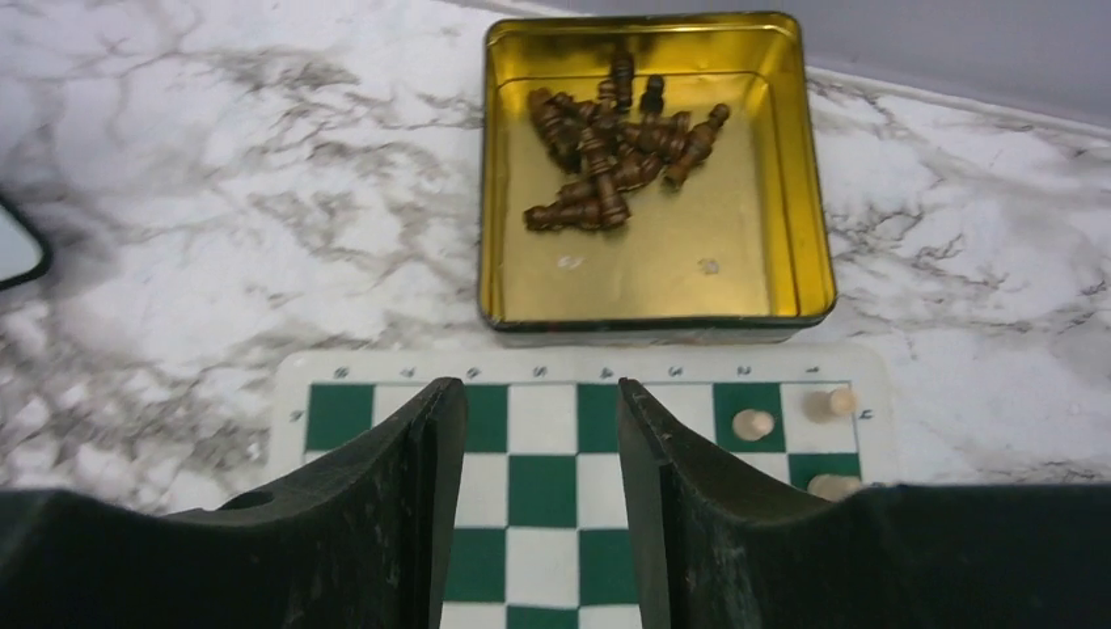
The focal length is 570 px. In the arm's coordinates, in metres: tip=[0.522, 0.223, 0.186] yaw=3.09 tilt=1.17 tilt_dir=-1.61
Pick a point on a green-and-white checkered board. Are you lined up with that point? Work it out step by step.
Green-and-white checkered board: pixel (541, 557)
Where the gripper would land if lowered straight down: (561, 441)
Gap right in the picture: about -0.011 m
Gap up in the picture: about -0.058 m
Picture right, in the arm's axes = (cos(yaw), sin(yaw)) = (cos(3.09), sin(3.09)) = (-0.999, 0.052)
Picture up, in the arm's axes = (-sin(yaw), cos(yaw)) = (-0.052, -0.999)
Move = gap right * picture right + gap up * picture up = -0.011 * (-0.999, 0.052) + (-0.058) * (-0.052, -0.999) = (0.014, 0.057) m
Goal = tip + move = (0.522, 0.223) + (0.014, 0.057) = (0.536, 0.280) m
Distance to move = sqrt(0.014^2 + 0.057^2) = 0.059 m
Lined up (within 0.02 m)? 0.059 >= 0.02, so no
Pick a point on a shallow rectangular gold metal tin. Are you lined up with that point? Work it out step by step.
Shallow rectangular gold metal tin: pixel (715, 261)
Where the gripper would land if lowered straight down: (561, 441)
Gap right in the picture: about 0.089 m
Gap up in the picture: about 0.099 m
Picture right, in the arm's axes = (cos(yaw), sin(yaw)) = (cos(3.09), sin(3.09)) = (-0.999, 0.052)
Picture up, in the arm's axes = (-sin(yaw), cos(yaw)) = (-0.052, -0.999)
Move = gap right * picture right + gap up * picture up = 0.089 * (-0.999, 0.052) + 0.099 * (-0.052, -0.999) = (-0.094, -0.094) m
Goal = tip + move = (0.522, 0.223) + (-0.094, -0.094) = (0.428, 0.129) m
Distance to move = sqrt((-0.094)^2 + (-0.094)^2) = 0.133 m
Lined up (within 0.02 m)? 0.133 >= 0.02, so no
